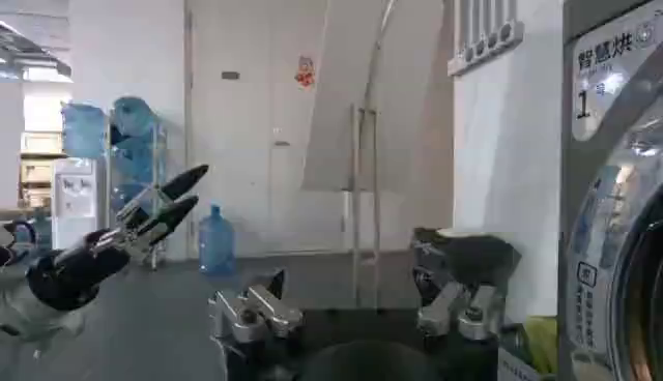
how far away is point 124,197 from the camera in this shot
2.41 m

